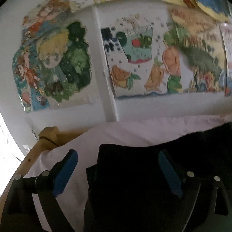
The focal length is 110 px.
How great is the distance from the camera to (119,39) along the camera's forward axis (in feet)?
0.999

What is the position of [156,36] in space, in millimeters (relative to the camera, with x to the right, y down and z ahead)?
(138, -274, 283)

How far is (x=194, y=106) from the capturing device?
1.249 feet

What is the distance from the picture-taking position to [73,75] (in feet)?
1.241

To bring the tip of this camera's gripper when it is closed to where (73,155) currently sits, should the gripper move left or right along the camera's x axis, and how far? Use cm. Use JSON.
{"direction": "left", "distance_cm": 4.6}

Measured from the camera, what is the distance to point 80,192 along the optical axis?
17.6 centimetres

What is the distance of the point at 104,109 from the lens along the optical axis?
434 millimetres

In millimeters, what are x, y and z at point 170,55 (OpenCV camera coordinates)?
(192, -217, 307)

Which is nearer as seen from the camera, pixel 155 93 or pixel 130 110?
pixel 155 93

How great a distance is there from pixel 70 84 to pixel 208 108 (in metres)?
0.619

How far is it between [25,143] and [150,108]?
3.168 feet

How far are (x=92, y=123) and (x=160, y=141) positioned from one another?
299 mm

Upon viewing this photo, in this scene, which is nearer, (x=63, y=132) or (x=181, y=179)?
(x=181, y=179)

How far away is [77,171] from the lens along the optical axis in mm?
216

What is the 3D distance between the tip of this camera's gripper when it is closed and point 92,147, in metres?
0.169

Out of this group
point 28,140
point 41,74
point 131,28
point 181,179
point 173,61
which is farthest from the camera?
point 28,140

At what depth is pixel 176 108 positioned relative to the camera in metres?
0.397

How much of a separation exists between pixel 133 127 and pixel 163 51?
0.946 ft

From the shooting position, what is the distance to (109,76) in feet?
1.203

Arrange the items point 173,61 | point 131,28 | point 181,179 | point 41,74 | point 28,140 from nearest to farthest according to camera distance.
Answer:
point 181,179
point 131,28
point 173,61
point 41,74
point 28,140

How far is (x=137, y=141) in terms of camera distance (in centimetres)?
28.5

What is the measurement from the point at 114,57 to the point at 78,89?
0.185 meters

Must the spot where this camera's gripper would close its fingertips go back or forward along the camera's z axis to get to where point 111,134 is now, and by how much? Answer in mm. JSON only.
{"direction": "forward", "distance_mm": 192}

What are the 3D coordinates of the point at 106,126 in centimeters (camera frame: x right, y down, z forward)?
(-3.0, 3.5, 35.9)

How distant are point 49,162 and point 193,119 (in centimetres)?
50.9

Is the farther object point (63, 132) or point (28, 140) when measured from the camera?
point (28, 140)

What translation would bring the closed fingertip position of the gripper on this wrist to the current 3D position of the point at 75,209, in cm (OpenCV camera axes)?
(-8.1, 14.1, 1.5)
